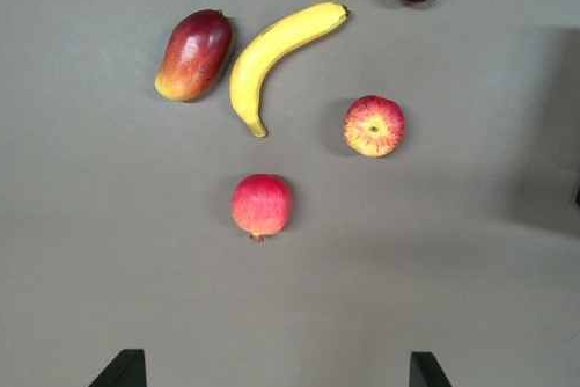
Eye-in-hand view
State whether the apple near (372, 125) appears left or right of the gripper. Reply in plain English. Relative to my fingers, the apple near (372, 125) is on my right.
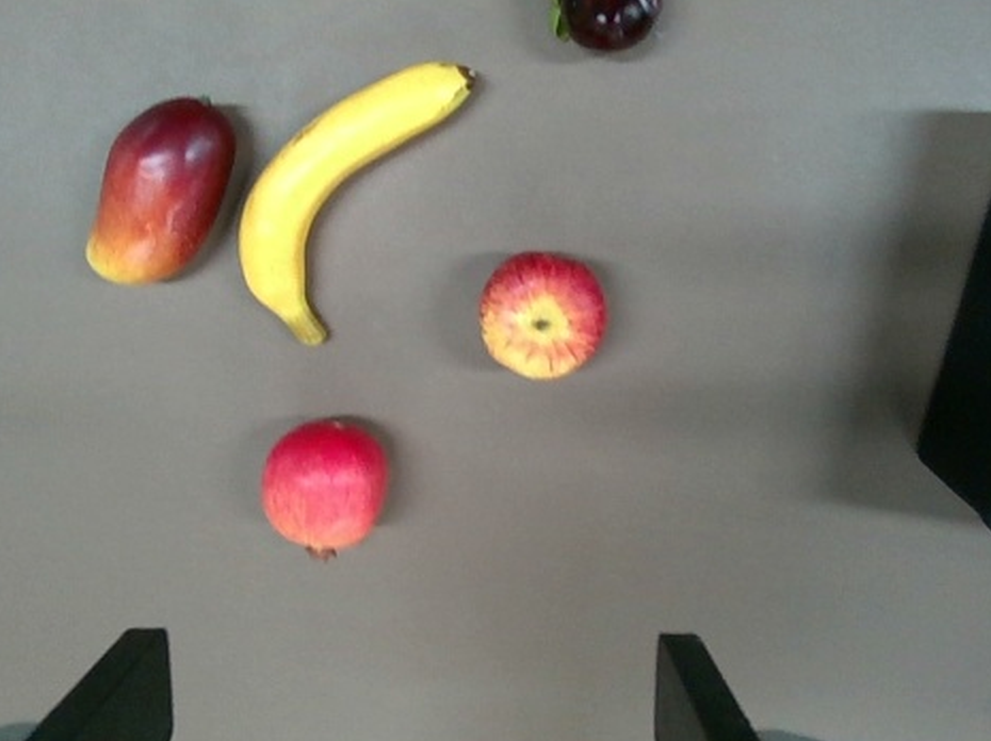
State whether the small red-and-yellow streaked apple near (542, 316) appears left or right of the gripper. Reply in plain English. Relative to my fingers, the small red-and-yellow streaked apple near (542, 316) is on my right.
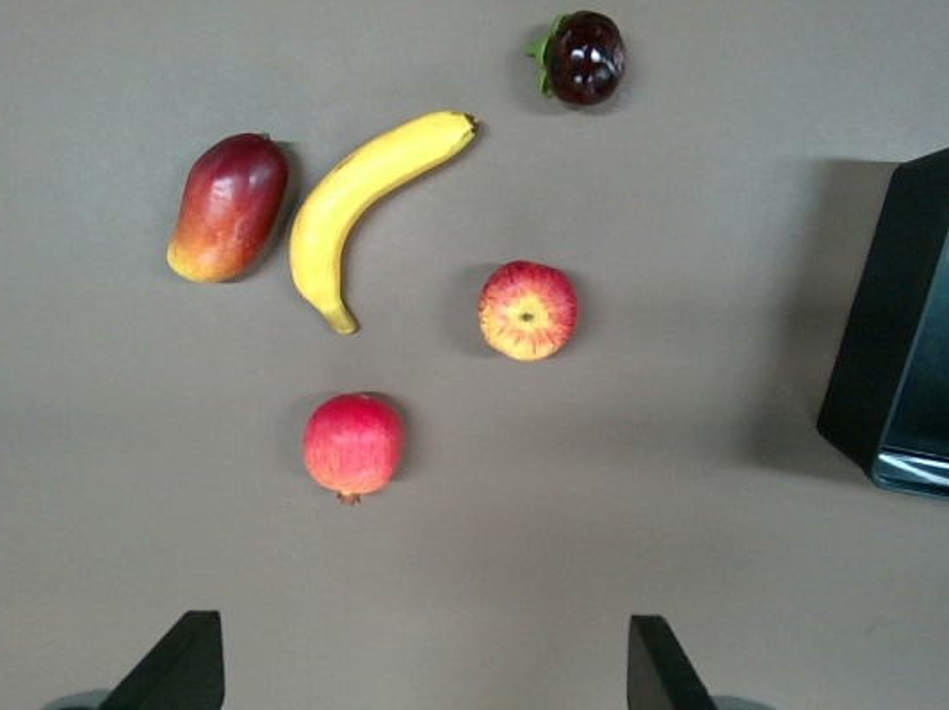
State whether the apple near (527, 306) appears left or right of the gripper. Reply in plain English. Relative to my fingers, the apple near (527, 306) is on my right.
